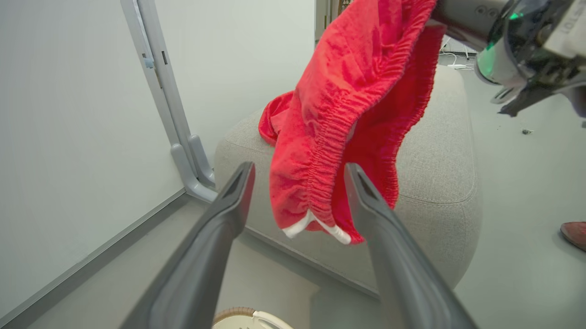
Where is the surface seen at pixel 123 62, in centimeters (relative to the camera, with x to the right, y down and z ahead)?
(-40.7, -22.9, 52.2)

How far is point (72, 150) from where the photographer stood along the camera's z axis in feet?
1.55

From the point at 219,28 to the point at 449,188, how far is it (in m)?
0.78

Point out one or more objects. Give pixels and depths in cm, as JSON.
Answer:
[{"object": "shorts", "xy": [348, 91], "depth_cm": 13.3}]

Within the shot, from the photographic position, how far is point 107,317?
488mm

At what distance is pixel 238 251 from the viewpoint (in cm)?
62.9

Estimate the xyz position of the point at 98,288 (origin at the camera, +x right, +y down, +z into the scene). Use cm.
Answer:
(-50.0, 33.5, 54.6)

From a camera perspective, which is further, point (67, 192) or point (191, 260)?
point (67, 192)

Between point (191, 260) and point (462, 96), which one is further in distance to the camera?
point (462, 96)

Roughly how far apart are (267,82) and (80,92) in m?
0.68

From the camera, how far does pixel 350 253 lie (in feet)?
1.33

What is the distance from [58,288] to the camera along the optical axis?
0.54m

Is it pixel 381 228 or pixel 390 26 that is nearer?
pixel 381 228

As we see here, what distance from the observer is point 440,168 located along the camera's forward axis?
1.177 feet

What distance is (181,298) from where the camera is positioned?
0.05m

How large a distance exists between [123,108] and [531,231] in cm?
118.8

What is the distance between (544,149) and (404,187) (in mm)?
1180

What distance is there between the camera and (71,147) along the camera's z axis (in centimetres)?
47.0
